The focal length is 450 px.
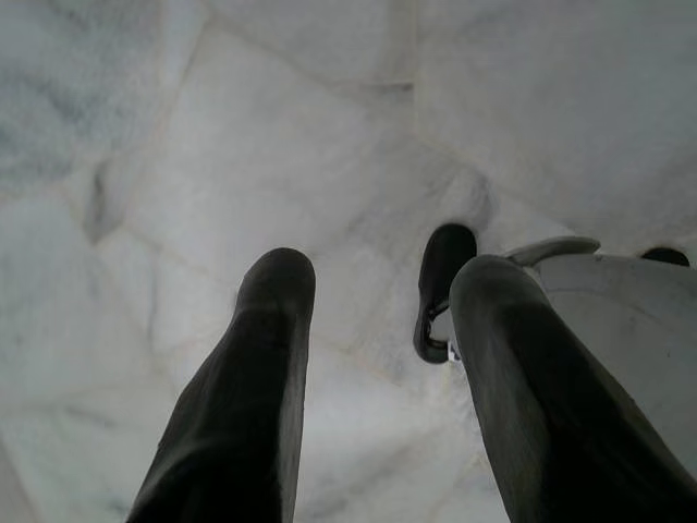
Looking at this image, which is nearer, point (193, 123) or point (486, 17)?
point (486, 17)

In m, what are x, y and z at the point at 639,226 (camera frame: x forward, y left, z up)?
(0.595, -0.393, 0.049)

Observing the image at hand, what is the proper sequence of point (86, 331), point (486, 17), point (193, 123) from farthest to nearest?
1. point (86, 331)
2. point (193, 123)
3. point (486, 17)

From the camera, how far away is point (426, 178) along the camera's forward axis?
0.603 meters

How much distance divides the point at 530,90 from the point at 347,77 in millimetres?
240

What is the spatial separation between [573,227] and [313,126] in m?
0.381

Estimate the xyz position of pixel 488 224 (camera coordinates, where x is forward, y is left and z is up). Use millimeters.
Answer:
(608, -190, 51)

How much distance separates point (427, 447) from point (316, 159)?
1.510ft

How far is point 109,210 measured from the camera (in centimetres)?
64.5

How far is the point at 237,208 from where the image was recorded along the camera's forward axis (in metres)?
0.631

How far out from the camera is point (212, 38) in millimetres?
586

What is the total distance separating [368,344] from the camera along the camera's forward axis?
2.136 feet

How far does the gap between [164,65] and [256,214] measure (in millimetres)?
233

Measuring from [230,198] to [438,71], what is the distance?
1.090 ft

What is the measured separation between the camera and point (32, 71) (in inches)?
23.99

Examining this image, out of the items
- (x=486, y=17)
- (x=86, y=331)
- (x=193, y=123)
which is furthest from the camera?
(x=86, y=331)

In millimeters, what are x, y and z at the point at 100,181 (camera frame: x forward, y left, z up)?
(638, 363, 117)

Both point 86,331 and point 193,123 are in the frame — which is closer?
point 193,123

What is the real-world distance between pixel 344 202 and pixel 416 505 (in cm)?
48.9

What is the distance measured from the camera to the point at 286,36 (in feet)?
1.900

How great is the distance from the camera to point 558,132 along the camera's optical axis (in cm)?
58.0

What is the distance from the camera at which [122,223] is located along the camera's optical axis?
0.648 meters
